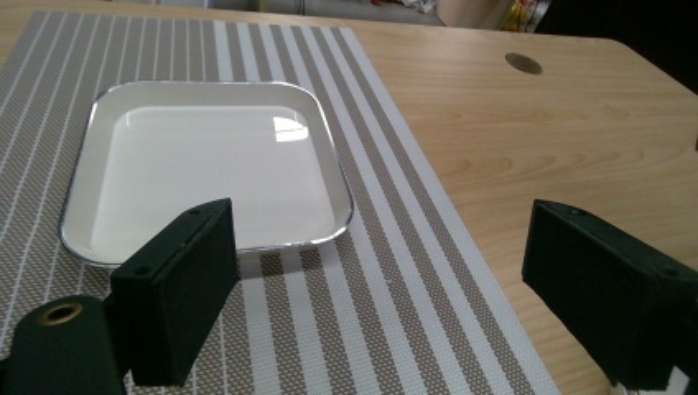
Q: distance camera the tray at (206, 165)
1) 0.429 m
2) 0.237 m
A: 2) 0.237 m
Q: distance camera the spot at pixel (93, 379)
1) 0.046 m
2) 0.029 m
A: 1) 0.046 m
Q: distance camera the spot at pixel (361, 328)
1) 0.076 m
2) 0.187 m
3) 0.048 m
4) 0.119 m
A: 2) 0.187 m
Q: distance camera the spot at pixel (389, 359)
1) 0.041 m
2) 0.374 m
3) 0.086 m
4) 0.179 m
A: 4) 0.179 m
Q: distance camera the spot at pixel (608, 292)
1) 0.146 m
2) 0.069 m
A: 2) 0.069 m
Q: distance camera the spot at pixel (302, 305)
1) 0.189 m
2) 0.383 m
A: 1) 0.189 m
